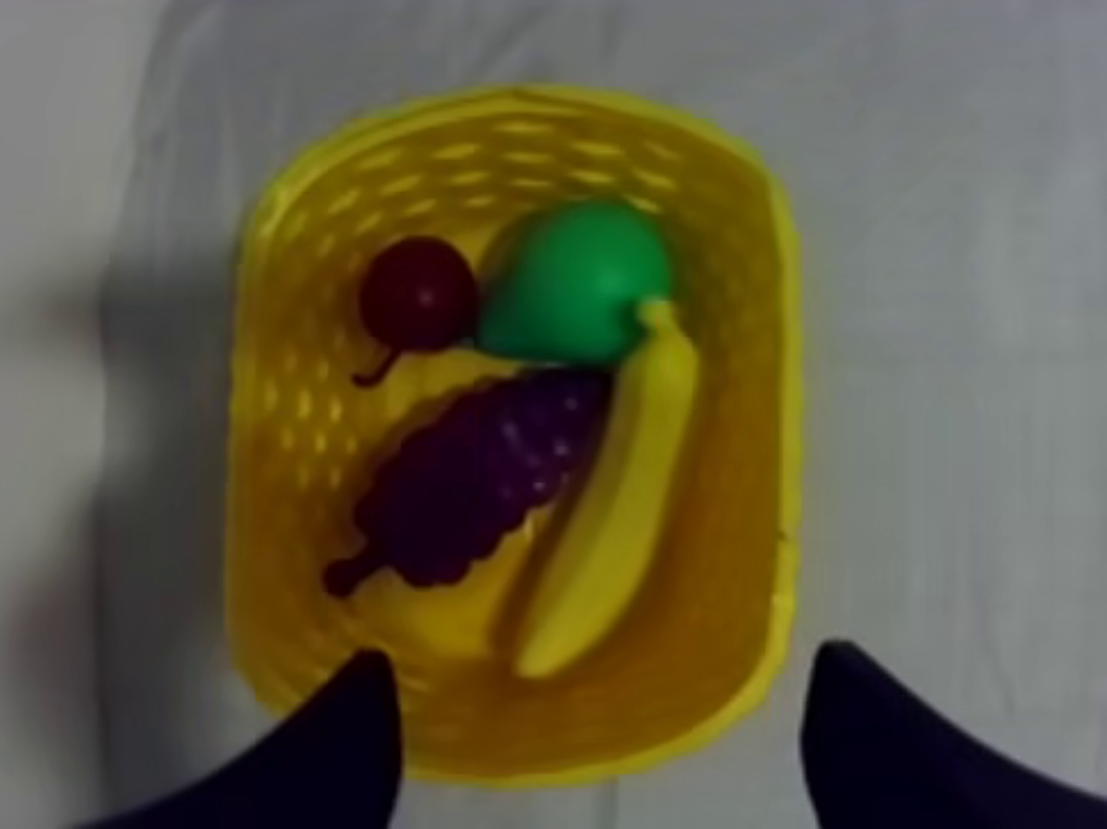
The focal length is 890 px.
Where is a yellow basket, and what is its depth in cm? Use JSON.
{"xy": [502, 115], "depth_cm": 30.4}
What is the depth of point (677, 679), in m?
0.31
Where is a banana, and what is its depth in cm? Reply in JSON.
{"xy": [604, 509], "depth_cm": 33.6}
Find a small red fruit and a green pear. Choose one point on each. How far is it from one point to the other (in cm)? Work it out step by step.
Small red fruit: at (415, 294), depth ~ 34.3 cm
Green pear: at (581, 281), depth ~ 33.6 cm
Difference in the image plane ~ 6.6 cm
Depth difference = 34.3 - 33.6 = 0.7 cm
Straight-line distance = sqrt(difference in the image plane**2 + depth difference**2) = sqrt(6.6**2 + 0.7**2) = 6.6 cm
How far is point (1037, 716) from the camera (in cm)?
36.0
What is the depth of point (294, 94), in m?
0.43
